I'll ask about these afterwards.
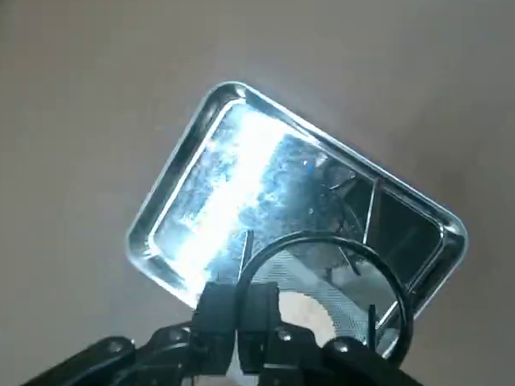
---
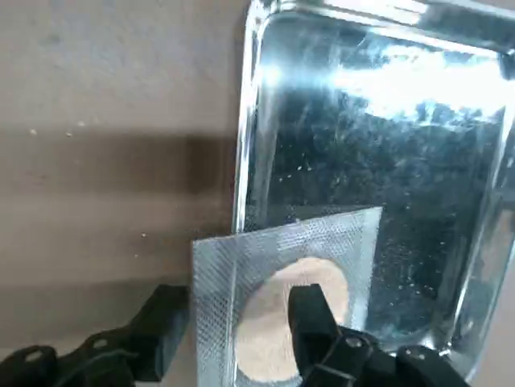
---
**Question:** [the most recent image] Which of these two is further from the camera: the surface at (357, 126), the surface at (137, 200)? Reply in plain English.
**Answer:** Of the pair the surface at (357, 126) and the surface at (137, 200), the one farther out is the surface at (357, 126).

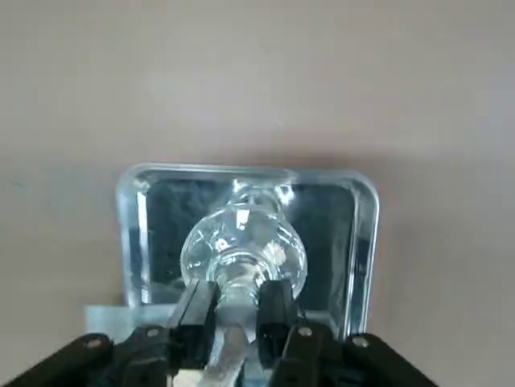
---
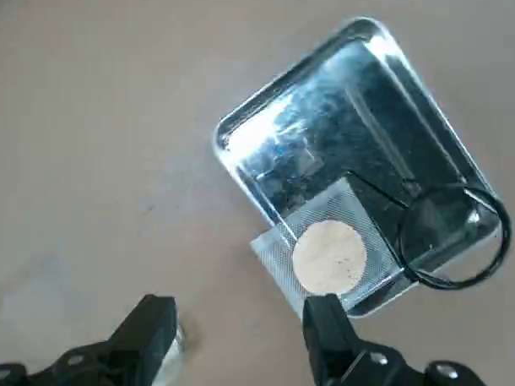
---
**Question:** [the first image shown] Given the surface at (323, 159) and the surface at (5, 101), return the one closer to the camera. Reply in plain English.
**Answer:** The surface at (323, 159) and the surface at (5, 101) differ in depth, and the closer of them is the surface at (323, 159).

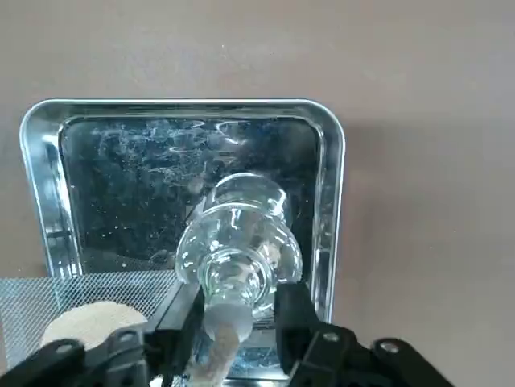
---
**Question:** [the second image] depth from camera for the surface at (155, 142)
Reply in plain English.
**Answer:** The surface at (155, 142) lies at roughly 153mm from the camera.

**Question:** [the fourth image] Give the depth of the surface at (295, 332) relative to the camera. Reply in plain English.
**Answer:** Seen from the camera, the surface at (295, 332) lies at a depth of 384mm.

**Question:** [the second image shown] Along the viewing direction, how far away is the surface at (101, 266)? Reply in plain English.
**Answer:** The surface at (101, 266) is at a depth of 161mm.

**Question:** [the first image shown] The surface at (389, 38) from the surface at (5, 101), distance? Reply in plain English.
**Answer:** The surface at (389, 38) and the surface at (5, 101) are 395mm apart.

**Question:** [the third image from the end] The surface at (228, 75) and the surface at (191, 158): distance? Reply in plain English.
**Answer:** From the surface at (228, 75) to the surface at (191, 158) it is 73mm.

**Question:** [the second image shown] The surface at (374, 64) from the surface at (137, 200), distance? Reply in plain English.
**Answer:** The estimated distance from the surface at (137, 200) to the surface at (374, 64) is 150mm.

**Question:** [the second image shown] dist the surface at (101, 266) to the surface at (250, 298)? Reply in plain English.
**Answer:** The straight-line distance between the surface at (101, 266) and the surface at (250, 298) is 80mm.

